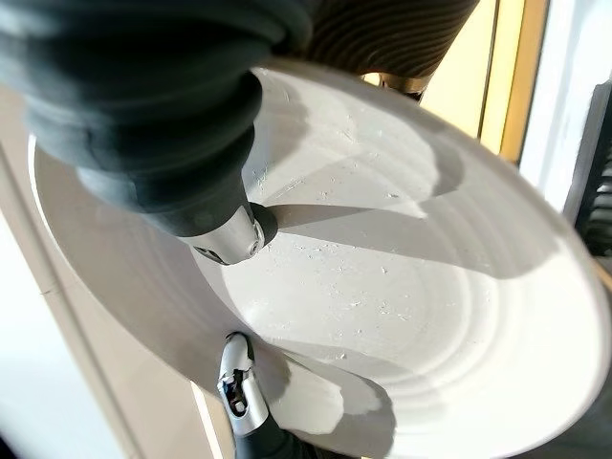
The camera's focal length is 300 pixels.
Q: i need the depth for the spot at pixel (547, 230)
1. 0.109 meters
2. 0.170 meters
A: 1. 0.109 meters
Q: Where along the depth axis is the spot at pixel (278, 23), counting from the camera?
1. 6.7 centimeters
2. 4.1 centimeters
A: 1. 6.7 centimeters
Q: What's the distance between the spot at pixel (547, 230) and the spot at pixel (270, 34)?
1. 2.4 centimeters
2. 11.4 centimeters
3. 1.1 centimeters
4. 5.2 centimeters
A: 2. 11.4 centimeters
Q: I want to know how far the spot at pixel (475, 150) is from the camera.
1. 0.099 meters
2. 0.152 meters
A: 1. 0.099 meters
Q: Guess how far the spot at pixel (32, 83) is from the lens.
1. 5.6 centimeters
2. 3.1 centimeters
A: 1. 5.6 centimeters
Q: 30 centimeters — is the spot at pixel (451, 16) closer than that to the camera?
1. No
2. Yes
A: 2. Yes
